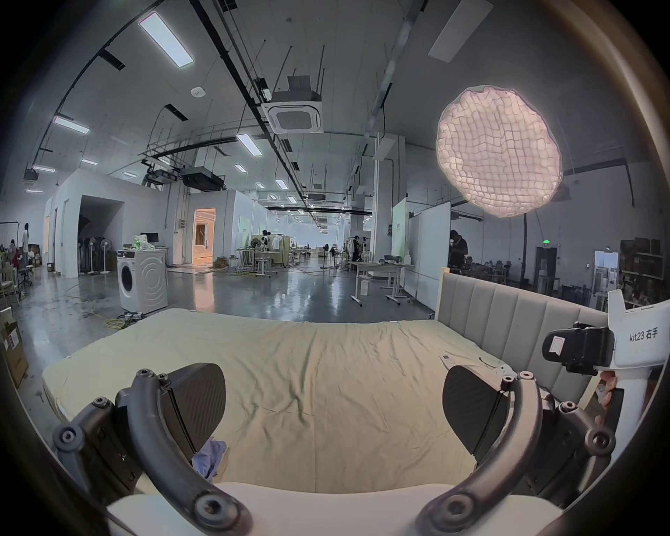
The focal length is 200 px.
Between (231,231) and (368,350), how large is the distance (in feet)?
22.47

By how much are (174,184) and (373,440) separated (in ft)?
28.24

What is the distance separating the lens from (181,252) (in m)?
6.02

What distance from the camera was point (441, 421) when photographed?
1.372 ft

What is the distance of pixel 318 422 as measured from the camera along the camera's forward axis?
44.3 cm

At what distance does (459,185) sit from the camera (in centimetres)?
115.0

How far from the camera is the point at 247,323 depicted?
1102mm

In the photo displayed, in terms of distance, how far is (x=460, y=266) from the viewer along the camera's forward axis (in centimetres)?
386.1

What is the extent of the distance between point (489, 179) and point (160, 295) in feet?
12.20

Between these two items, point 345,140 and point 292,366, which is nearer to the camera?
point 292,366

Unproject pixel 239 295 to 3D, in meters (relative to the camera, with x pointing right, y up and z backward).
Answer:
(-1.879, -0.513, -3.580)

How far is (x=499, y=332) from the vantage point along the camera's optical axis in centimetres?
71.4

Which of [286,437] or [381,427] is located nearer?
[286,437]

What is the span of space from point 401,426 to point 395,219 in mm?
4681

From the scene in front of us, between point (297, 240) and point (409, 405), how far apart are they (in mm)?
7172

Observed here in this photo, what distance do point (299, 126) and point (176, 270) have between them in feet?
18.81

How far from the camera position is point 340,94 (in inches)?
148.79

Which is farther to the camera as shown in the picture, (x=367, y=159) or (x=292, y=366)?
(x=367, y=159)

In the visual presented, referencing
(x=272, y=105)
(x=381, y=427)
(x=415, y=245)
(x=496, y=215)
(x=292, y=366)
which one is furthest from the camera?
(x=415, y=245)

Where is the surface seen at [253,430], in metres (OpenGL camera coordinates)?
(-0.213, -0.422, -0.375)

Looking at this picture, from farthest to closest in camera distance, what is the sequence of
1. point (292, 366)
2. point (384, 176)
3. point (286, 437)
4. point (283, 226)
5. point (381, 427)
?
point (283, 226) → point (384, 176) → point (292, 366) → point (381, 427) → point (286, 437)

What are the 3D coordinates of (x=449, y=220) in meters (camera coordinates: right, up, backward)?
(1.707, 0.725, -2.602)

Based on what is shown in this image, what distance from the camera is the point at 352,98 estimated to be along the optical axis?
392.4cm
